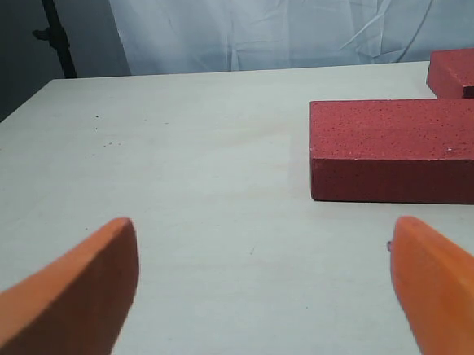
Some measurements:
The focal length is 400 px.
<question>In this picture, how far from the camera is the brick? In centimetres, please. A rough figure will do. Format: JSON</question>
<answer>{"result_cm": 38}</answer>
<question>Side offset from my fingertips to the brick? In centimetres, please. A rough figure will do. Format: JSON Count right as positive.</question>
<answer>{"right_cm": 14}</answer>
